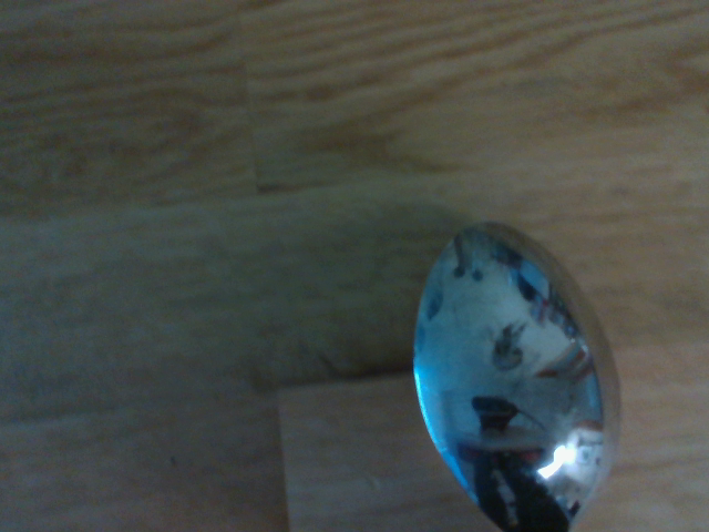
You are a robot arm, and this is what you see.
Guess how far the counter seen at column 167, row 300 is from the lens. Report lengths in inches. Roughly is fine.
6 in
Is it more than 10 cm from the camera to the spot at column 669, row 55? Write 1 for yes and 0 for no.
1
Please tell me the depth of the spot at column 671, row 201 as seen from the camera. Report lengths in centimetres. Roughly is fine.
16 cm
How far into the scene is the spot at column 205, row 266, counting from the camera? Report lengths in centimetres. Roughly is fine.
16 cm
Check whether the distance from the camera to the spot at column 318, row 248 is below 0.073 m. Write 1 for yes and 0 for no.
0
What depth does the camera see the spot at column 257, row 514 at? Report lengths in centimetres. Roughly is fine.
15 cm
